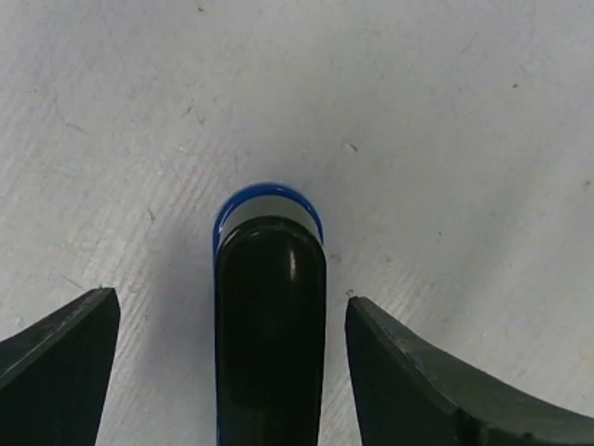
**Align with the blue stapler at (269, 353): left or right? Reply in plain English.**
The lateral correction needed for the blue stapler at (269, 353) is to the right.

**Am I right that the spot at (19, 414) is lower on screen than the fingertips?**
Yes.

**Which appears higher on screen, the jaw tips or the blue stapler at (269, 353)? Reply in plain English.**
In the photo, the jaw tips appear higher than the blue stapler at (269, 353).

